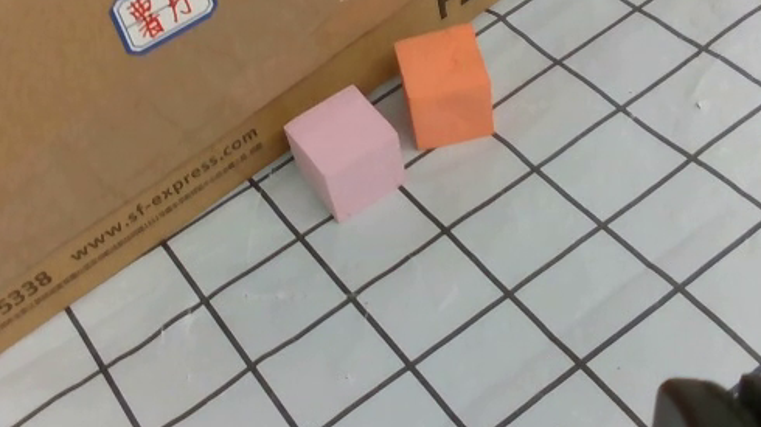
The real-world width of the pink cube at pixel (345, 146) is close to 4.4 centimetres.
Along the camera's viewing axis, the pink cube at pixel (345, 146) is 38.3 centimetres out.
